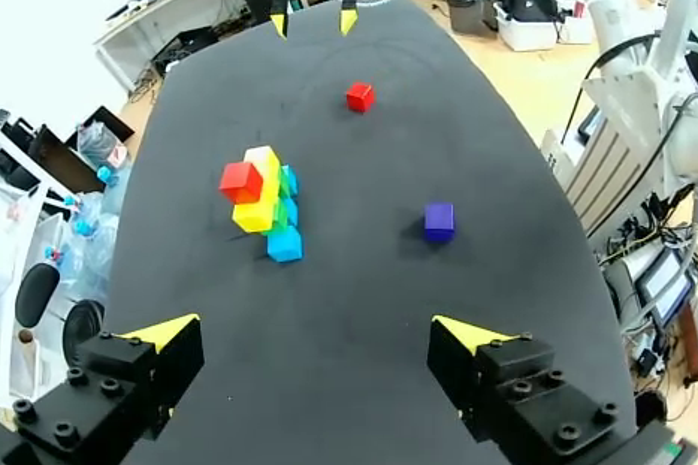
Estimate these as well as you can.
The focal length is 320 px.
Question: How wide must the gripper open to fit around the red cube at <241, 183> in mm? Tell me briefly.
Answer: 41 mm, roughly.

Question: Could you work out the distance between the purple cube at <440, 214> and the red cube at <241, 183> in mm? Tell me briefly.
Answer: It's about 202 mm.

Question: Give me the range from the camera to the purple cube at <440, 214>. (Unit: mm) Tell me briefly.
Answer: Depth: 307 mm.

